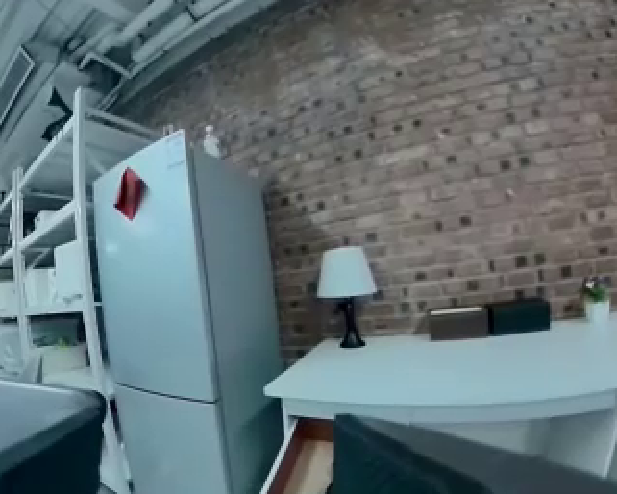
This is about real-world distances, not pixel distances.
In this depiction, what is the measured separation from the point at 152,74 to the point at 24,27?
0.991 meters

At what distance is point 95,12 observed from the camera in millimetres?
1292

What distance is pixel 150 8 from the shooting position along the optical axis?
115.5cm

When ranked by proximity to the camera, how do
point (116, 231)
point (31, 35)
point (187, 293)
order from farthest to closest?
point (31, 35) → point (116, 231) → point (187, 293)

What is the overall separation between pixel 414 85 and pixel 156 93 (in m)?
1.585

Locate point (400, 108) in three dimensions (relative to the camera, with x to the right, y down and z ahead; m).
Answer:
(0.407, -0.573, 1.217)

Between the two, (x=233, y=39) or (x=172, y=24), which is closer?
(x=172, y=24)

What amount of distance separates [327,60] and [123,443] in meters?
1.948

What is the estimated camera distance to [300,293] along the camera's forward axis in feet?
4.321

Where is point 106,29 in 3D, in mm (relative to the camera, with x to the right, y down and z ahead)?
(-1137, -1427, 1299)

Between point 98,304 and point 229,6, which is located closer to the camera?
point 98,304

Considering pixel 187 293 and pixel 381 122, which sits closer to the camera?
pixel 187 293

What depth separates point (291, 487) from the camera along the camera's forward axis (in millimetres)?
644

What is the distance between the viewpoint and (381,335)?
1198 millimetres

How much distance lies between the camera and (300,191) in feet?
4.405

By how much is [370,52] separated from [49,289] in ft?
6.593

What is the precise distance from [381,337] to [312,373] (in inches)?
17.75

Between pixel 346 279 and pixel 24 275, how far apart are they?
1812 millimetres

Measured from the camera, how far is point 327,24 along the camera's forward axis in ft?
4.351

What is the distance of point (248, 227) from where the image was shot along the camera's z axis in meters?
1.139

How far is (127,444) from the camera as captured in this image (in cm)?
84.2

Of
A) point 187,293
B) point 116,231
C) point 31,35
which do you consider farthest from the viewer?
point 31,35

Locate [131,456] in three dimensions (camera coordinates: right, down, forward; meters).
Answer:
(-0.647, 0.850, 0.834)
